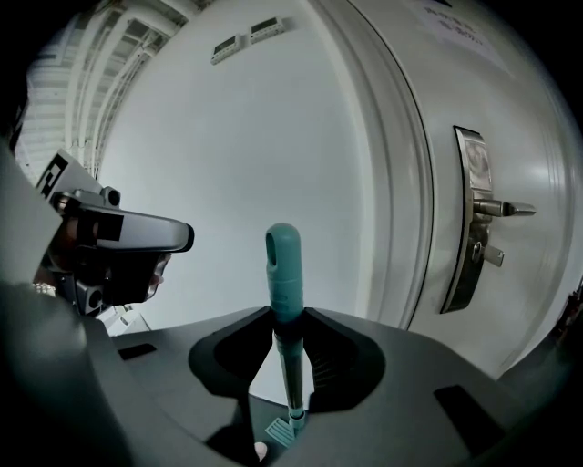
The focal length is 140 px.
Would you say the point at (x=245, y=252) is behind the point at (x=169, y=269), depth-wise, from the camera's view? No
How far off is the point at (x=335, y=280) from whoever took this picture (meters)? Reply in plain English. 0.224 meters from the camera.
depth from camera for the point at (x=186, y=269)
Give it in meters. Reply in plain English. Its depth is about 0.324 meters.
Estimate the distance that separates the point at (x=335, y=280) and the point at (x=396, y=320). Give it in meters. Reply in plain English. 0.149 meters
Estimate the distance from the camera to the point at (x=345, y=284). Give it in meters. Reply in plain English. Around 0.220 meters.
